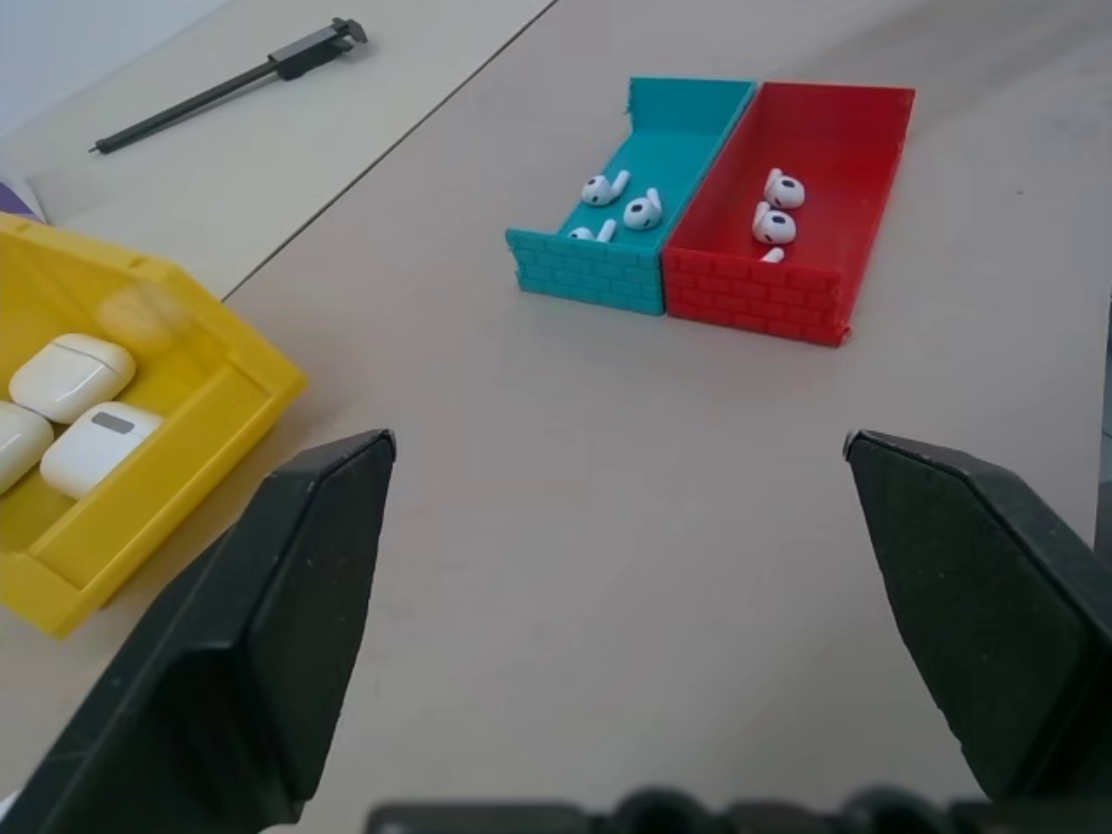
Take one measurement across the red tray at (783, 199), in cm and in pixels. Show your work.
Real span ≈ 7.5 cm
Opposite edges: (706, 177), (876, 227)
Span in pixels = √((876 − 706)² + (227 − 177)²) = 177 px
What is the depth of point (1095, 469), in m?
0.202
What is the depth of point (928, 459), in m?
0.082
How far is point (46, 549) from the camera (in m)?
0.209
